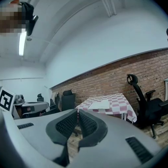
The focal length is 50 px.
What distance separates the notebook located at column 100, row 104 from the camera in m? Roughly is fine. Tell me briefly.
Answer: 0.7 meters from the camera.
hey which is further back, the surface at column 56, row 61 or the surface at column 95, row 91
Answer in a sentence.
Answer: The more distant is the surface at column 56, row 61.
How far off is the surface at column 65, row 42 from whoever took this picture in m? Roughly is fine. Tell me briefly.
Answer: Roughly 1.5 meters from the viewpoint.
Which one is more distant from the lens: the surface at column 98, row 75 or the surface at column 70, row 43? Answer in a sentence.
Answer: The surface at column 70, row 43 is more distant.
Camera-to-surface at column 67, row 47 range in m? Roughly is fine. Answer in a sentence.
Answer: That's 1.5 meters.
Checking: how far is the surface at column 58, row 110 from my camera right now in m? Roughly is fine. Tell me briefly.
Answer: Depth: 1.4 meters.
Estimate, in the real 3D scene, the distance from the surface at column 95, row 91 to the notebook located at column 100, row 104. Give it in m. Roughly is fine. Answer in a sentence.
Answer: My estimate is 0.6 meters.
